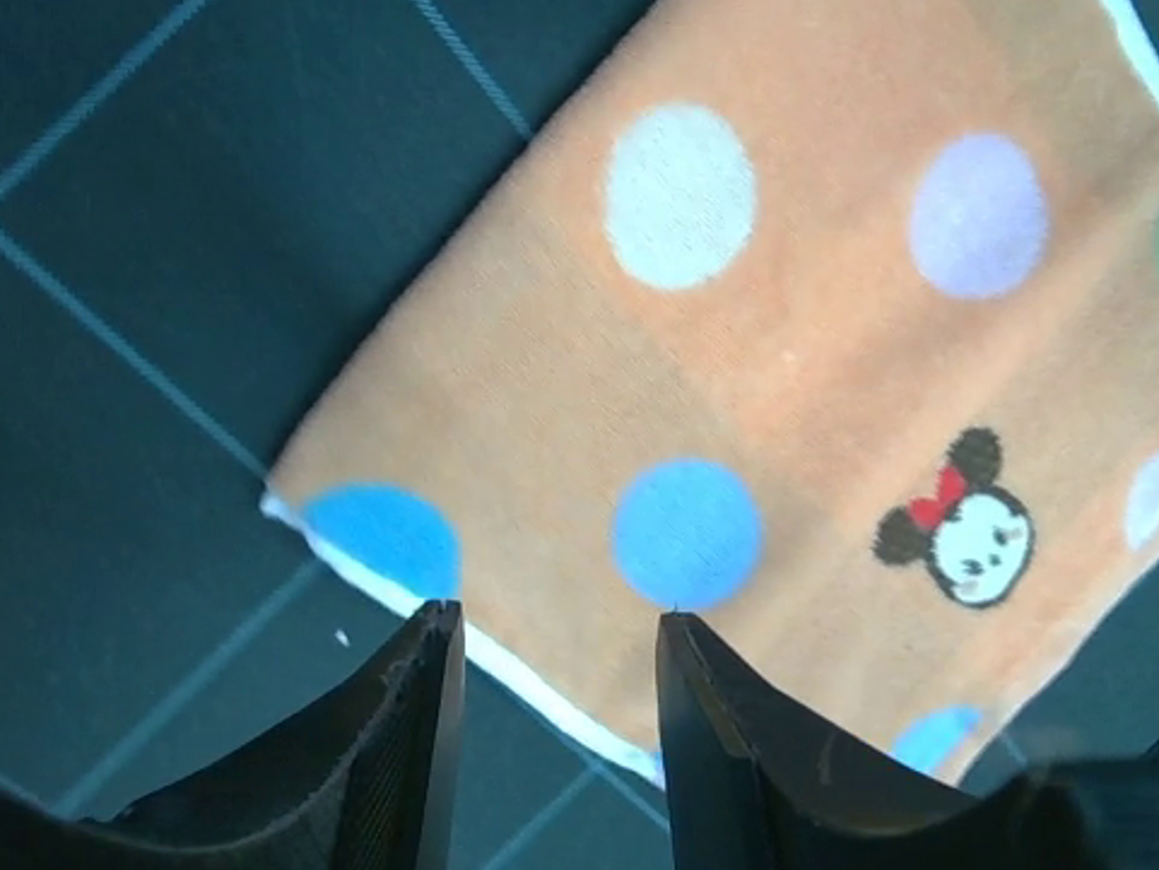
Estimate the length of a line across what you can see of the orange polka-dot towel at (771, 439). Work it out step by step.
Actual size ≈ 26.1 cm
Edge pixels: (535, 705), (1139, 27)
Size in the image = sqrt((1139 - 535)^2 + (705 - 27)^2) = 908 px
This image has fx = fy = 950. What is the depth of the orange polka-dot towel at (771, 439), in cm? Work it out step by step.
Depth = focal length * actual size / size in the image = 950 * 26.1 / 908 = 27.3 cm
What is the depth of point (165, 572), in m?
0.235
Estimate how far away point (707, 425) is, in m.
0.267
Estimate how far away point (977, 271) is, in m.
0.276
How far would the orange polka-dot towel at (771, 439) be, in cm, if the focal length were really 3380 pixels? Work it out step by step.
Depth = focal length * actual size / size in the image = 3380 * 26.1 / 908 = 97.2 cm
